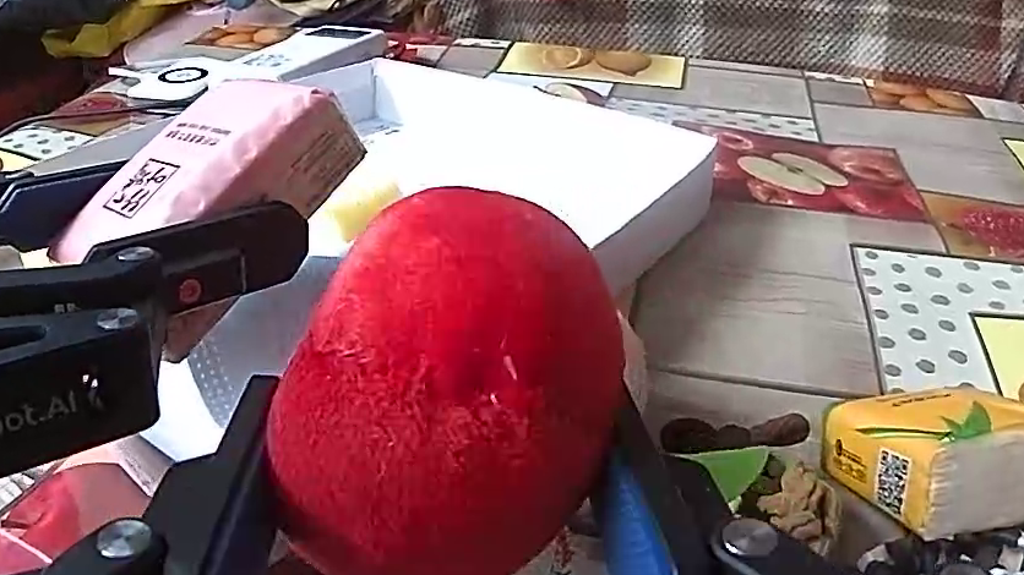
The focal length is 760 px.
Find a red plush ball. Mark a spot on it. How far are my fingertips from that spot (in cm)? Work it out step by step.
Where the fingertips would meet: pixel (442, 407), depth ≈ 12.9 cm
Red plush ball: pixel (441, 421), depth ≈ 9.0 cm
Ahead = object depth - fingertip depth = 9.0 - 12.9 = -3.9 cm
Right of the fingertips ≈ 0.0 cm
Down from the fingertips ≈ -0.9 cm
Total distance = √(ahead² + right² + down²) = √((-3.9)² + 0.0² + (-0.9)²) = 4.0 cm
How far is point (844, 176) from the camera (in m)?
0.415
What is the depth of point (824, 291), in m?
0.309
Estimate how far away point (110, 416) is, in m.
0.107
